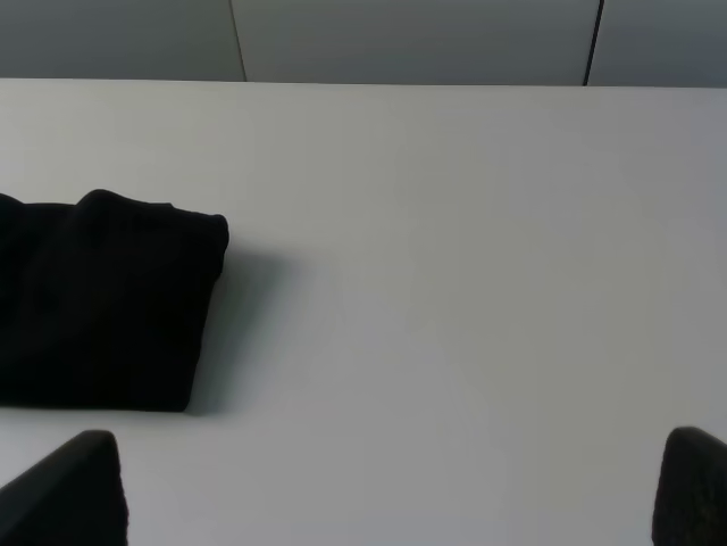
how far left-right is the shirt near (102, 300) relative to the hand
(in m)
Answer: left: 0.17 meters
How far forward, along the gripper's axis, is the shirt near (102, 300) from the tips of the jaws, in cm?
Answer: about 30 centimeters
